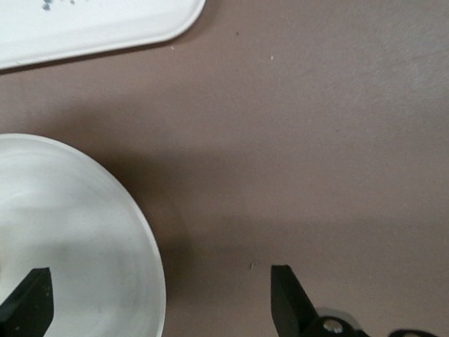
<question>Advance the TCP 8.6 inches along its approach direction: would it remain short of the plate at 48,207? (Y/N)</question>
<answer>N</answer>
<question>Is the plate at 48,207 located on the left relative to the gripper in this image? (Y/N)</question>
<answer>Y</answer>
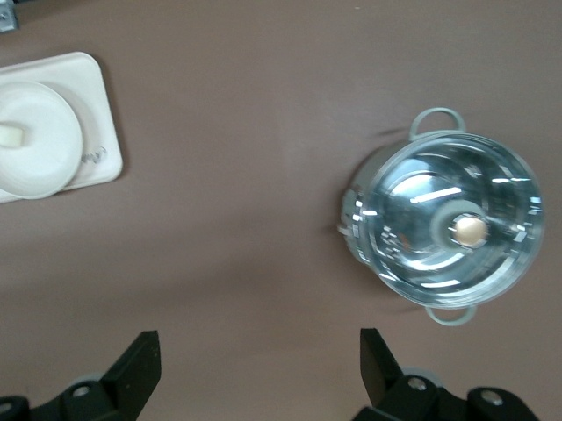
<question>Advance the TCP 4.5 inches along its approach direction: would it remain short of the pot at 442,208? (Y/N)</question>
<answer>Y</answer>
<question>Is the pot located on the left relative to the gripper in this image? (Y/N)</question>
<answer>N</answer>
